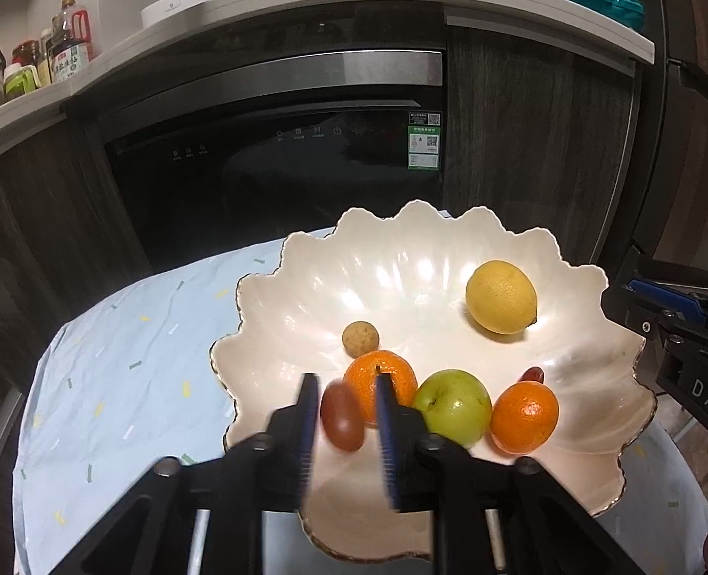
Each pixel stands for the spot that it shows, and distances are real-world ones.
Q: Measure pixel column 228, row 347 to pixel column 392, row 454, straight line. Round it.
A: about 13 cm
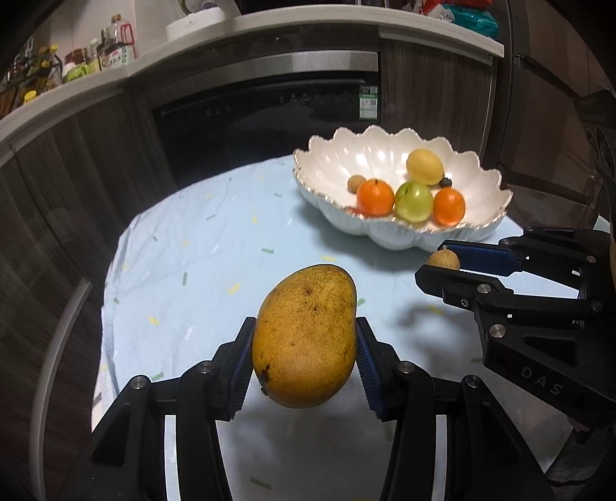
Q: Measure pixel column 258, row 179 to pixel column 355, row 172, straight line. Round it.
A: about 16 cm
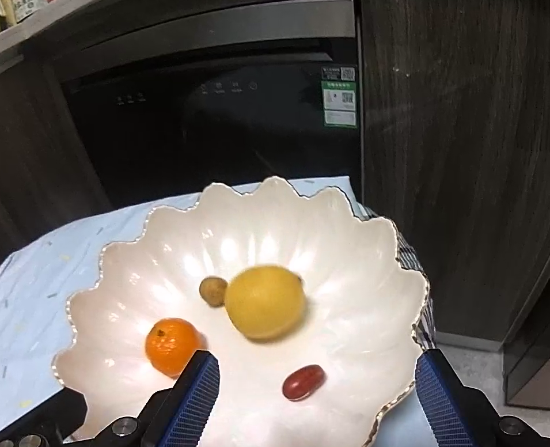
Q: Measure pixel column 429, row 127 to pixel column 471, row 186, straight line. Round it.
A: about 10 cm
